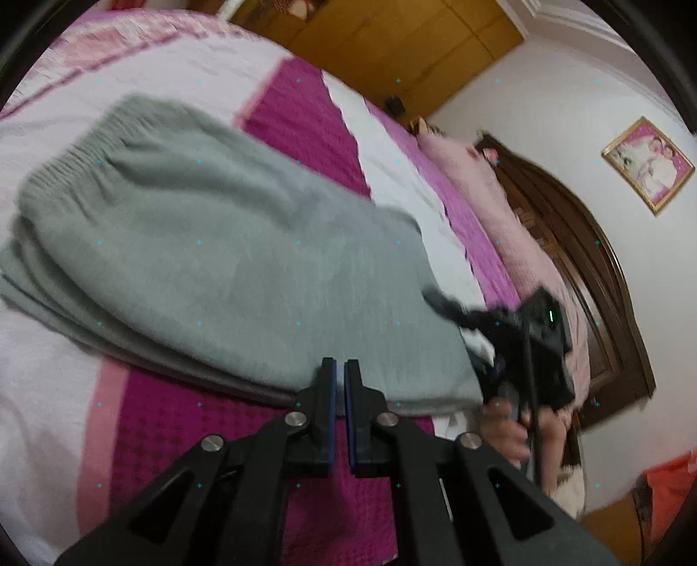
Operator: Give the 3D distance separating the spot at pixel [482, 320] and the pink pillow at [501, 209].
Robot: 110.1 cm
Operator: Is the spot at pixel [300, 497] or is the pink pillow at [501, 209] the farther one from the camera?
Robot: The pink pillow at [501, 209]
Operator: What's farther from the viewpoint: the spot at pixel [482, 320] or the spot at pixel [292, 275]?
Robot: The spot at pixel [482, 320]
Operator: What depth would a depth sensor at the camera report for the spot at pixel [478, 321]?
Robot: 21.2 cm
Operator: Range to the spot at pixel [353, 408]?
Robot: 8.8 cm
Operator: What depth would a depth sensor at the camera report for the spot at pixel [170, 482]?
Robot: 4.6 cm
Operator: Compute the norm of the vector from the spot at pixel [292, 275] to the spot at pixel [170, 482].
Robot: 12.2 cm
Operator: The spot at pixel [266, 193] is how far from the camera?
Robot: 16.1 cm
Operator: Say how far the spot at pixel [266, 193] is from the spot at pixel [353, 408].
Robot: 13.9 cm
